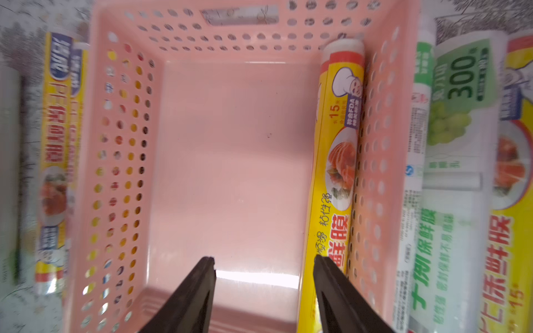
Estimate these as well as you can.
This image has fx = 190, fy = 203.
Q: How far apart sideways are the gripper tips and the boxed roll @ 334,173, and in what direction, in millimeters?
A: Probably 62 mm right.
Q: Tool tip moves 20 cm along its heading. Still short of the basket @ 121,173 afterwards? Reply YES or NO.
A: NO
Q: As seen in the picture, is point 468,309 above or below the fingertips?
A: Point 468,309 appears below the fingertips in the picture.
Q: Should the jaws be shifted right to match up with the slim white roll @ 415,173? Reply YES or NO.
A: YES
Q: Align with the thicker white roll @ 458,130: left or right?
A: It's right for the thicker white roll @ 458,130.
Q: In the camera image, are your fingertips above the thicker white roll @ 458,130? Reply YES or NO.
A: NO.
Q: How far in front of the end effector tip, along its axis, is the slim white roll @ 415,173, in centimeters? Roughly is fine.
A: 7 cm.
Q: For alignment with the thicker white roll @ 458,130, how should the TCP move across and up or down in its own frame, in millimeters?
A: You'd move 152 mm right and 45 mm up.
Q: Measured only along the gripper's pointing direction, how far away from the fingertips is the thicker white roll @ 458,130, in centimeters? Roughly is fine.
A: 8 cm ahead.
